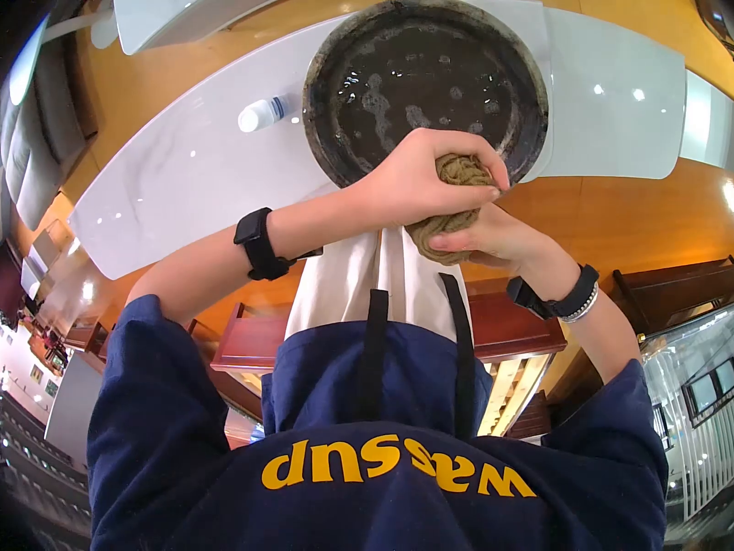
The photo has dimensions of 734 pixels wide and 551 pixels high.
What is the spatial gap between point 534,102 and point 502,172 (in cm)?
28.4

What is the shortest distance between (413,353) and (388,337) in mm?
45

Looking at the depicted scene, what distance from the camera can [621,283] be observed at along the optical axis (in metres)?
1.164

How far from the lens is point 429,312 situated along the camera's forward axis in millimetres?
458

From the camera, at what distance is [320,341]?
16.22 inches

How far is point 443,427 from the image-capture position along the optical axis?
0.336 meters

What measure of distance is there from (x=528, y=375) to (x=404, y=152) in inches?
57.79

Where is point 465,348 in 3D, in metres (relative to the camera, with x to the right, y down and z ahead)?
(0.156, 0.116, 0.423)

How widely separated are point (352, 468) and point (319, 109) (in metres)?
0.461

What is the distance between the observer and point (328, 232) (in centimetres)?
20.2

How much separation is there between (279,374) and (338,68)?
0.491 m

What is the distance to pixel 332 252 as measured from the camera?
0.598 metres

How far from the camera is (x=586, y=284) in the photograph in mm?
221

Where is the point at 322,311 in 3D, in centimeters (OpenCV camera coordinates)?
(-8.0, 6.4, 49.8)

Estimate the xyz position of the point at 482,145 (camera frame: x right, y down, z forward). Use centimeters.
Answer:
(8.3, -9.7, 18.1)

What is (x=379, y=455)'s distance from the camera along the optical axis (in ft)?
0.516

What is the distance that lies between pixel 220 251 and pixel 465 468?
241mm

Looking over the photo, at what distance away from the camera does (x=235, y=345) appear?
1.464 metres
